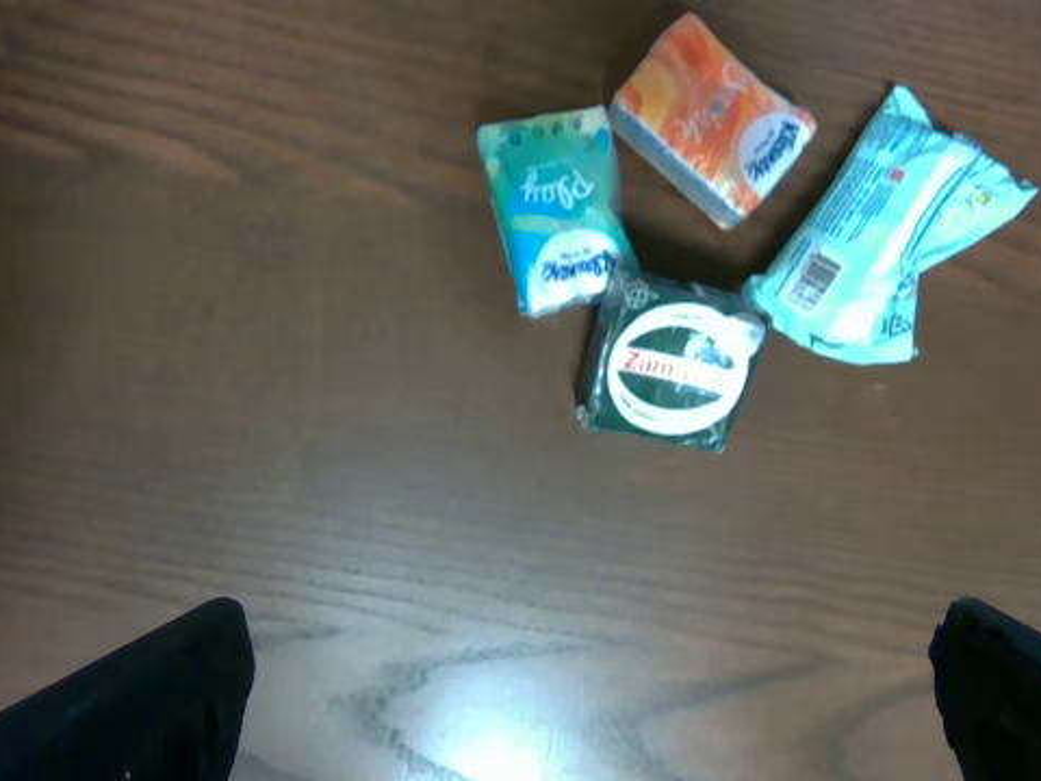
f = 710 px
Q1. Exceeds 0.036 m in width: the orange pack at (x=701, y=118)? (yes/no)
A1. Yes.

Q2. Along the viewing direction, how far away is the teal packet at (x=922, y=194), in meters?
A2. 0.290

